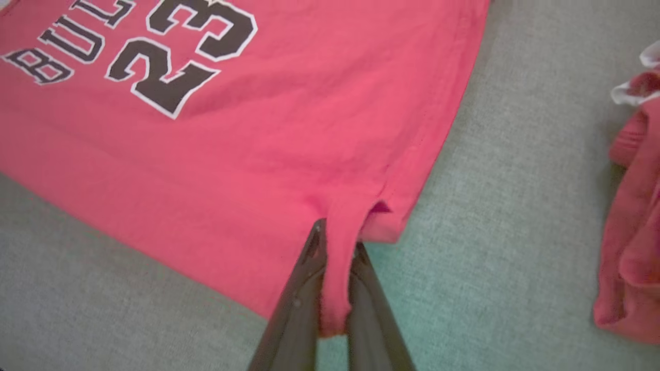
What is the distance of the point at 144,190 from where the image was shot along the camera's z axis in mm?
134

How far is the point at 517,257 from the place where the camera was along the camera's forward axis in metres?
0.131

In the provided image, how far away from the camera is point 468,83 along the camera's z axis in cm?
15.2

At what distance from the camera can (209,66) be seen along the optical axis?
6.12 inches

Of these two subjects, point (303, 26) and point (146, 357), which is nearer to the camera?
point (146, 357)

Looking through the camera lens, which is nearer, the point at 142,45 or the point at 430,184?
the point at 430,184

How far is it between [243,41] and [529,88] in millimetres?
181

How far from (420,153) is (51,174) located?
0.207 meters

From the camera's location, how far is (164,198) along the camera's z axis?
0.436ft

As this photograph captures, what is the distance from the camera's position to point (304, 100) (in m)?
0.149

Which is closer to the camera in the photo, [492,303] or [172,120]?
[492,303]

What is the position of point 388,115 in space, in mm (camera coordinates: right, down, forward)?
(33, -51, 143)

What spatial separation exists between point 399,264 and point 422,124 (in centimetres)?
7.8

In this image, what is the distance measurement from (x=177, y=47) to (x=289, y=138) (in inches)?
4.05

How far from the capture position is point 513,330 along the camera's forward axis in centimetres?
12.5

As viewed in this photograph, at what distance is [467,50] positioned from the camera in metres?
0.148

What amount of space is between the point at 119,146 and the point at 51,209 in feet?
0.211

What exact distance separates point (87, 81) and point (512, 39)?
28.1cm

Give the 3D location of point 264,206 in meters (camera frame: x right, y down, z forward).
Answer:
(-0.034, 0.000, 0.132)

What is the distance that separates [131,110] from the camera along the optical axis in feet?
0.499

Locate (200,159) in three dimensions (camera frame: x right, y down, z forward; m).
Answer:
(-0.073, -0.026, 0.142)
